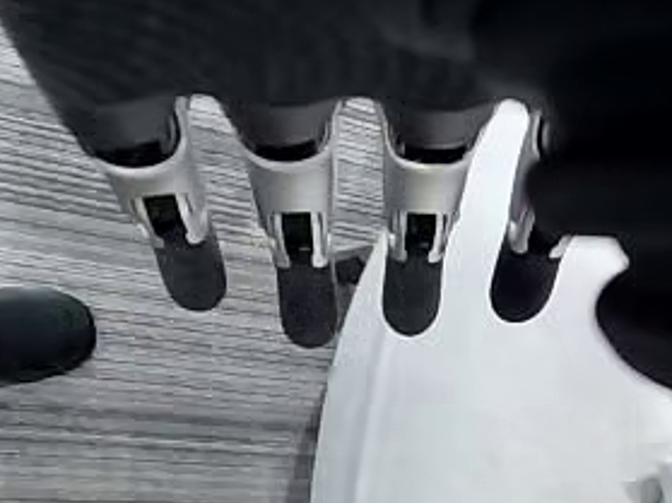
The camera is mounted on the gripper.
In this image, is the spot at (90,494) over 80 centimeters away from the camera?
No

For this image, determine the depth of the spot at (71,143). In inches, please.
24.2 inches

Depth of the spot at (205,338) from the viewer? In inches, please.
23.8 inches

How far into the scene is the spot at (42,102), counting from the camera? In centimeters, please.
61.6 centimeters

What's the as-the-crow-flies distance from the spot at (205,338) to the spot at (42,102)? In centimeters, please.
21.5 centimeters

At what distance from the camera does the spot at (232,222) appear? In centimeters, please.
64.2 centimeters

